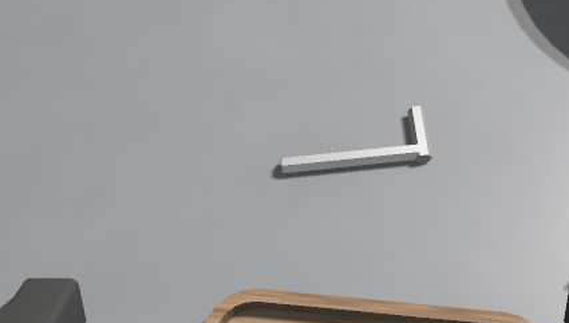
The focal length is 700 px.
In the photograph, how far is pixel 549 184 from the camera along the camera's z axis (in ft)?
1.118

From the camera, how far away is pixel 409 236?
33.7 cm

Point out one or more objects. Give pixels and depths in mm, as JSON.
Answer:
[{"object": "hex key", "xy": [370, 154], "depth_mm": 353}]

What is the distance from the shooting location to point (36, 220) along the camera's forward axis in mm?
367

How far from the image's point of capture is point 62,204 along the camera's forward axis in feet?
1.214

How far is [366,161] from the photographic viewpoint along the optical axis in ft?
1.161

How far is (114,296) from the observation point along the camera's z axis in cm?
34.2

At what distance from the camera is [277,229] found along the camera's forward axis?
34.8 centimetres

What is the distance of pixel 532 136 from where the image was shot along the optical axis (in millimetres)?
355
